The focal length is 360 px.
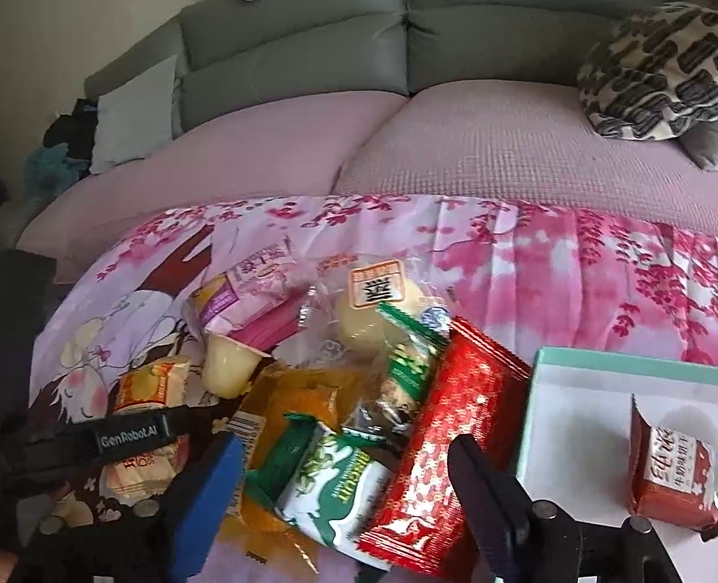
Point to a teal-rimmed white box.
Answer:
(569,395)

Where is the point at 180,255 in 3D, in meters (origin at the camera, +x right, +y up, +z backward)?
(-0.190, 0.044, -0.352)

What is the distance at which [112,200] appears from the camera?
2.326ft

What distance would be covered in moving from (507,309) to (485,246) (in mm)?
69

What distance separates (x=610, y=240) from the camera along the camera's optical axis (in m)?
0.251

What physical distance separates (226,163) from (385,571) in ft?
2.136

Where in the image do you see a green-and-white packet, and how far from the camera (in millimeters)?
(335,490), 118 millimeters

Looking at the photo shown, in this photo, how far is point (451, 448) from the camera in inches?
3.94

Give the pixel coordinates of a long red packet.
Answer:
(440, 446)

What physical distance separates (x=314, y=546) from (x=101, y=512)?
0.551ft

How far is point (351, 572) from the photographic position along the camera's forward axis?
0.424 ft

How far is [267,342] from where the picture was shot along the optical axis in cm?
24.6

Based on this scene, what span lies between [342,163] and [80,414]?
0.477m

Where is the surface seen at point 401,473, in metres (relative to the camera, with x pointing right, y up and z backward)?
(0.018, -0.071, -0.128)

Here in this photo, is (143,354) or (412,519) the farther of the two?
(143,354)

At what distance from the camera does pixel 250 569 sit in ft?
0.443

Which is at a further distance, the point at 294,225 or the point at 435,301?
the point at 294,225

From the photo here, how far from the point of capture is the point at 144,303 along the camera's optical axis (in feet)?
0.991

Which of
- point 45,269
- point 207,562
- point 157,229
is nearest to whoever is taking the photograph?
point 45,269

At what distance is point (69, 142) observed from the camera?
1.058m
